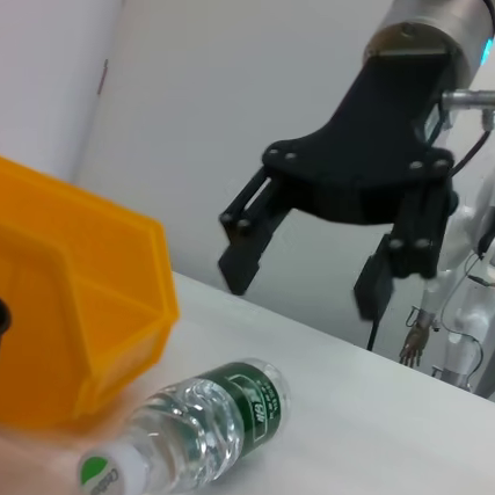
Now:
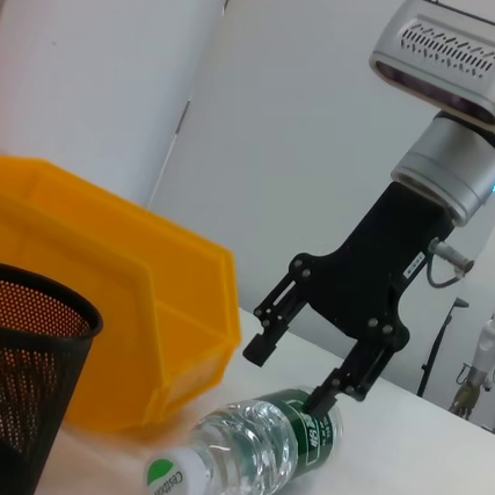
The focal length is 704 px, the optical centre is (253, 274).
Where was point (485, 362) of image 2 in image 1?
[432, 303]
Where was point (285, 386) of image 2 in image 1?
[229, 360]
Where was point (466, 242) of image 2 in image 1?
hidden
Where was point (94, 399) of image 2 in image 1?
[19, 395]
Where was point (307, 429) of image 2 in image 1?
[253, 404]
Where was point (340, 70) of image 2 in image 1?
[266, 17]
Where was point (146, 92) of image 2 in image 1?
[59, 52]
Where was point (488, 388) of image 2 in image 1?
[437, 329]
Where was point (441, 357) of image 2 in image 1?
[390, 302]
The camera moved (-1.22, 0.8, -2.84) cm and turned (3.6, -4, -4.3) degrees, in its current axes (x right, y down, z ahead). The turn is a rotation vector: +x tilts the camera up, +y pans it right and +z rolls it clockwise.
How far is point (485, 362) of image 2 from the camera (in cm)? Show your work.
Same point in image 1: (432, 303)
Lens distortion: small
Corrected for the turn = (432, 303) rotated by (-3.6, 4, 4.3) degrees = (482, 364)
Parallax in x = 482 − 485 = -3 px, too small to triangulate
Depth by eye ≈ 226.0 cm
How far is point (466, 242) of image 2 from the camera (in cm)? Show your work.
Same point in image 1: hidden, so can't triangulate
Depth by eye ≈ 81.4 cm
